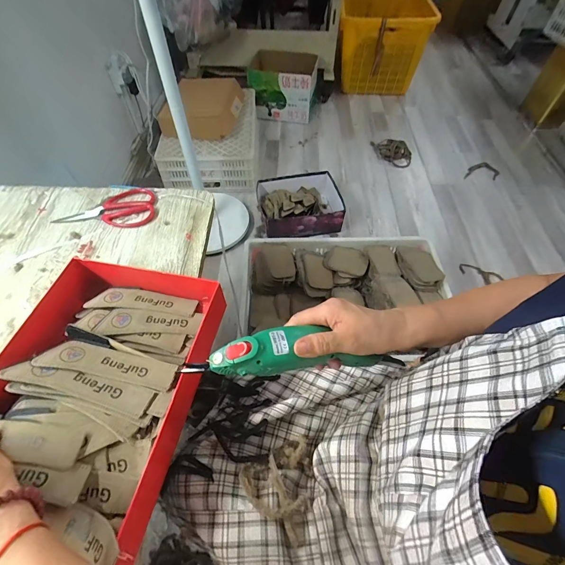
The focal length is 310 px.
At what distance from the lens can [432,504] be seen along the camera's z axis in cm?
19.3

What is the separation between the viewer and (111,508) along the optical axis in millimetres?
313

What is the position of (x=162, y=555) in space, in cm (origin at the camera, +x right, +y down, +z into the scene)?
(-27.5, 62.7, 71.0)

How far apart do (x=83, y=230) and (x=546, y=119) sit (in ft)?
8.091

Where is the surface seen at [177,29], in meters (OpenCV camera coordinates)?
(-0.559, -1.353, 1.655)

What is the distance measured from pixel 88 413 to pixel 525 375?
40.9cm

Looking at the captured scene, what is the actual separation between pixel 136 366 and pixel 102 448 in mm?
94

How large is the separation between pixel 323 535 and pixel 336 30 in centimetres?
220.3

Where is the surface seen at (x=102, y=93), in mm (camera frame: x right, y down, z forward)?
(-825, -864, 1416)

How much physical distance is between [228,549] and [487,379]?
0.998 feet

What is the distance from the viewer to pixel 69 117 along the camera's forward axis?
4.694 ft

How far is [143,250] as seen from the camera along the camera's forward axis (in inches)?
22.00

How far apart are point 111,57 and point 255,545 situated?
5.643ft

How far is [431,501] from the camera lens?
0.638 ft

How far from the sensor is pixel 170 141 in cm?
138.1

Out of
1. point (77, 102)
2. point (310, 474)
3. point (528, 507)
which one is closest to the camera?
point (528, 507)

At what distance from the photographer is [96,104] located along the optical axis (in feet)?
4.715

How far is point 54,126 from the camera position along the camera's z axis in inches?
56.14

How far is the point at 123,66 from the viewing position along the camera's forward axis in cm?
134.0

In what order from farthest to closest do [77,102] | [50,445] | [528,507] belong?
1. [77,102]
2. [50,445]
3. [528,507]

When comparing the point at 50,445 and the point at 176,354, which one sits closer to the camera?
the point at 50,445

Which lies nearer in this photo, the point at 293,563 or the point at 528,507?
the point at 528,507

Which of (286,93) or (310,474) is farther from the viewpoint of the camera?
(286,93)
